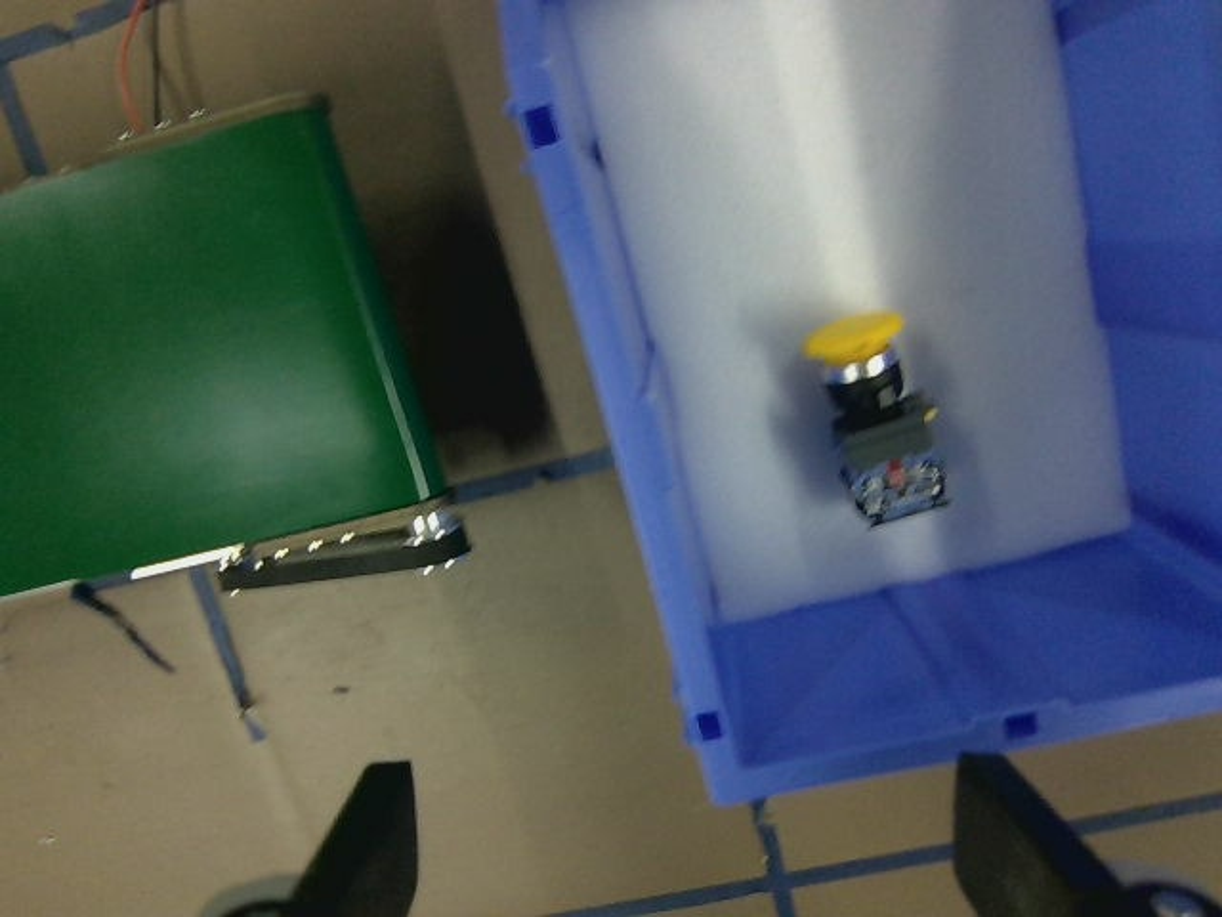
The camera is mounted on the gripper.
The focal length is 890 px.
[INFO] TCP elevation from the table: 0.254 metres
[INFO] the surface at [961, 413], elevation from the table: 0.032 metres
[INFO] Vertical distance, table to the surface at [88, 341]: 0.069 metres
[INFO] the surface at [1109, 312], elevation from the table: 0.041 metres
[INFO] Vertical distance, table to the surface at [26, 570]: 0.070 metres
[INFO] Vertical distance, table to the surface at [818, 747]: 0.123 metres
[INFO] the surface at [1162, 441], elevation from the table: 0.063 metres
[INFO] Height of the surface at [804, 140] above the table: 0.030 metres
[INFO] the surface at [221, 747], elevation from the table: 0.000 metres
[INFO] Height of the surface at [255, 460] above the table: 0.070 metres
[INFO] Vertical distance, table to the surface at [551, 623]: 0.000 metres
